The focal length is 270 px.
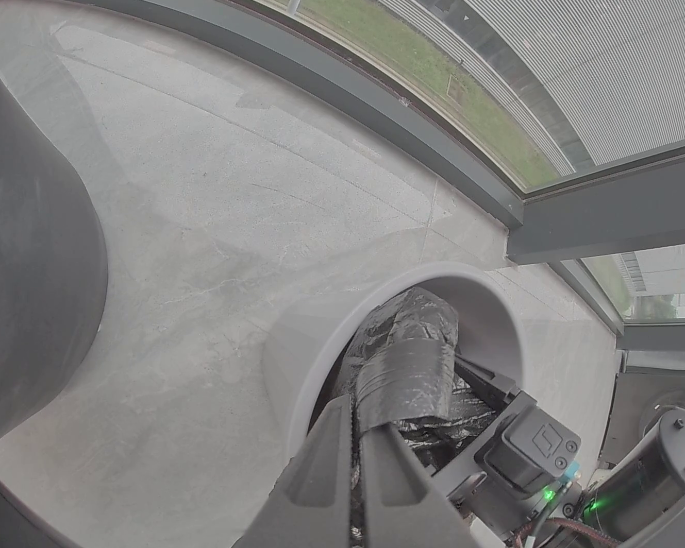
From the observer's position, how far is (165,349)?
29.3 cm

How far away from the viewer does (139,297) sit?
284 mm

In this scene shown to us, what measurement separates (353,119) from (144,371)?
505mm

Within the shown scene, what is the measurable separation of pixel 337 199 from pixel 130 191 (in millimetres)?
298

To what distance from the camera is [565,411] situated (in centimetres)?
75.4

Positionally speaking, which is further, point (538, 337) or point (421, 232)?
point (538, 337)

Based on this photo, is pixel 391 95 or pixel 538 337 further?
pixel 538 337

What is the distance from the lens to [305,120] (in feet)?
1.303

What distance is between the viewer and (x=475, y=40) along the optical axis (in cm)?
29.4

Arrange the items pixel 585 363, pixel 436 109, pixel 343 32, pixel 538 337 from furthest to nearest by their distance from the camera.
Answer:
pixel 585 363 → pixel 538 337 → pixel 436 109 → pixel 343 32

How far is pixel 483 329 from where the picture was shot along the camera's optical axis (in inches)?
9.02

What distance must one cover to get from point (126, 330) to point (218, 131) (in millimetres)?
297

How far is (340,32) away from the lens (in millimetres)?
350

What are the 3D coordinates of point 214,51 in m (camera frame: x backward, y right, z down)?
(-0.332, -0.216, -0.363)

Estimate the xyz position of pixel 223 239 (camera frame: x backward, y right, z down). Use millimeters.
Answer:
(-335, -157, -44)

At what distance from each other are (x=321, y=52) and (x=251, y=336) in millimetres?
462

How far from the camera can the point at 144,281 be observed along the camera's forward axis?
0.945 feet

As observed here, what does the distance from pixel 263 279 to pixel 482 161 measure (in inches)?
20.25

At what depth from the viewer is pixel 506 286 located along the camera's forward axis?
0.595 metres

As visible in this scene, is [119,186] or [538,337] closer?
[119,186]

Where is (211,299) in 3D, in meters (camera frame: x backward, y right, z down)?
(-0.323, -0.168, 0.034)

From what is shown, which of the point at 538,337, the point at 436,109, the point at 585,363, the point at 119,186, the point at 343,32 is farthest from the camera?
the point at 585,363

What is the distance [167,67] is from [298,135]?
9.56 inches
